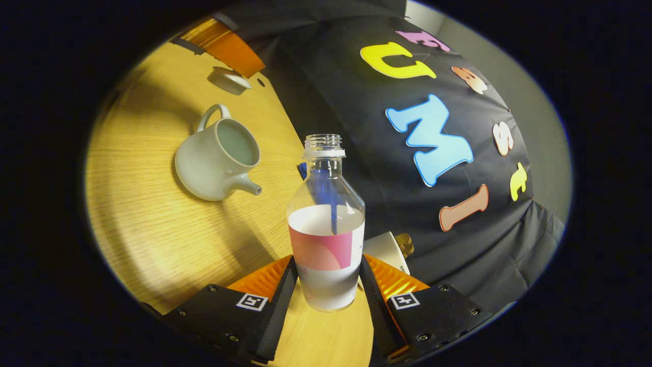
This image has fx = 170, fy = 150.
- farther target (the spot at (454, 140), the spot at (317, 217)): spot at (454, 140)
- viewer distance to the spot at (434, 107) (metres): 0.487
- range the spot at (434, 107) to the spot at (320, 83) (metres): 0.498
- the spot at (310, 294) distance from viewpoint (metres): 0.119
- nearest to cam (the spot at (343, 217)|the spot at (320, 83)): spot at (343, 217)
